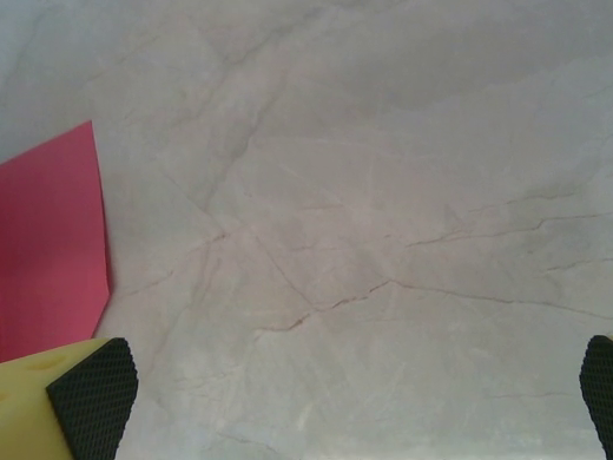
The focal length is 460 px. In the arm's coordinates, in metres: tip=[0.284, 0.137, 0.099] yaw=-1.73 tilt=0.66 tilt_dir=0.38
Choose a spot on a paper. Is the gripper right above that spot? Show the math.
Paper: at (43, 255)
Going straight down, the gripper lands at: (446, 298)
Error right in the image ≈ -0.230 m
Error up in the image ≈ 0.015 m
Image right, in the arm's axes = (cos(yaw), sin(yaw)) = (cos(-1.73), sin(-1.73)) = (-0.159, -0.987)
Image up, in the arm's axes = (-sin(yaw), cos(yaw)) = (0.987, -0.159)
Move = error right · image right + error up · image up = -0.230 · (-0.159, -0.987) + 0.015 · (0.987, -0.159) = (0.051, 0.225) m
New position = tip + move = (0.284, 0.137) + (0.051, 0.225) = (0.335, 0.362) m
Length of the move = √(0.051² + 0.225²) = 0.231 m
Lined up (within 0.02 m)? 0.231 ≥ 0.02, so no
